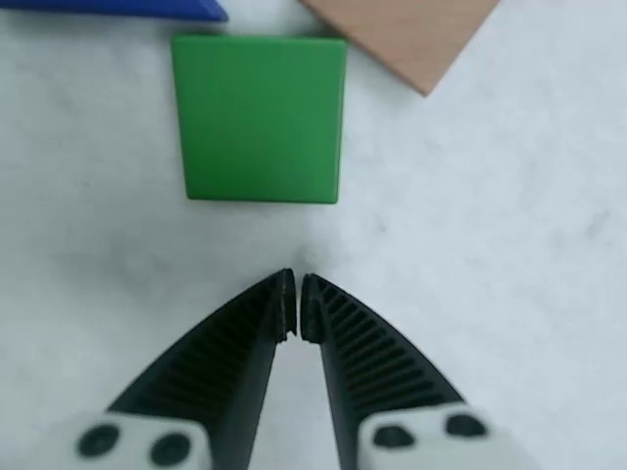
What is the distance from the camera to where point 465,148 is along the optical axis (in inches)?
4.12

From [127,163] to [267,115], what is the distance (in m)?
0.040

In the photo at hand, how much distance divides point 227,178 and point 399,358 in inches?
2.18

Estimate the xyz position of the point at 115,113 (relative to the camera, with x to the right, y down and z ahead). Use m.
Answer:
(-0.050, -0.029, 0.105)

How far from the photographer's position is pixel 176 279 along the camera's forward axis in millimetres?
121

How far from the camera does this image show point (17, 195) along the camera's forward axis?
11.4 centimetres

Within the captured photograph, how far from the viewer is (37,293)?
0.410 feet

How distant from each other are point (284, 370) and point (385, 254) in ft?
0.155

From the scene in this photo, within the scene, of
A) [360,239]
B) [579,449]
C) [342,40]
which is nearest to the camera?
[342,40]

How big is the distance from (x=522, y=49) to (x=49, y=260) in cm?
13.0

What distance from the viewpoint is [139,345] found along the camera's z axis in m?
0.130

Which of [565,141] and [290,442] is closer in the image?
[565,141]

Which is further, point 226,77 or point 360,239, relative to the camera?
point 360,239

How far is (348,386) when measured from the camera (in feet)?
0.287

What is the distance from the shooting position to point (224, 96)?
0.095 metres

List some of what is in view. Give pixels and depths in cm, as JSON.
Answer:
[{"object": "green square", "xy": [261, 117], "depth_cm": 9.7}]

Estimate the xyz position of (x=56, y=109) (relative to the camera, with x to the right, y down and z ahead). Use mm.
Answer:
(-64, -30, 106)

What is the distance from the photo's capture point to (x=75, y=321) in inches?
5.04
